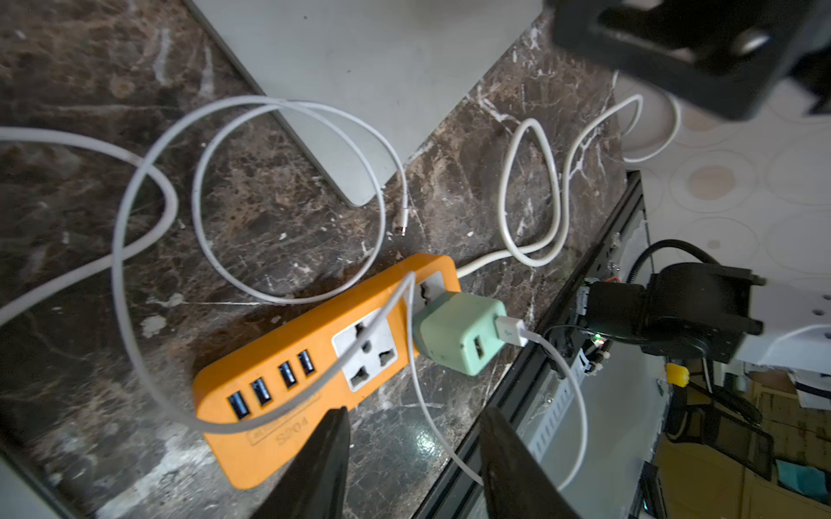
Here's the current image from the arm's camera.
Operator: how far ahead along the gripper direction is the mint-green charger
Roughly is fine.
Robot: I'd say 6 centimeters.
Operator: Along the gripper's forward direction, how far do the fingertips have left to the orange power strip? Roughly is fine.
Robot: The orange power strip is 4 centimeters ahead.
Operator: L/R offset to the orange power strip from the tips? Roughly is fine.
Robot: For the orange power strip: 6 centimeters to the left.
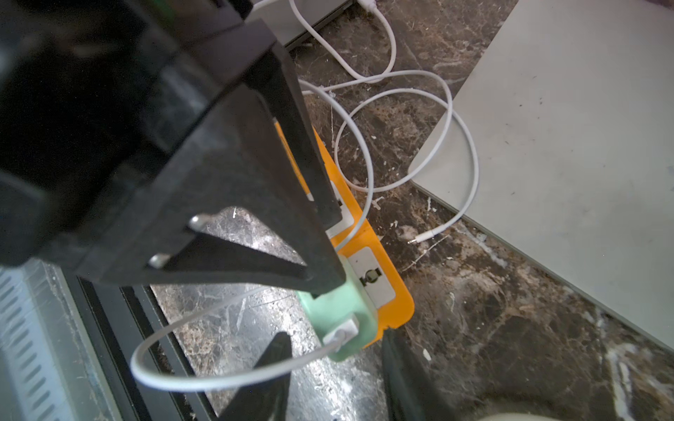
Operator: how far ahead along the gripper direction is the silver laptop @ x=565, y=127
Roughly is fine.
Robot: I'd say 11 centimeters.
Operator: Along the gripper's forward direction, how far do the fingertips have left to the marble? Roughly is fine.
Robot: The marble is 6 centimeters ahead.
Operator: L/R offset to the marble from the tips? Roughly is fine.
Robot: For the marble: 10 centimeters to the right.
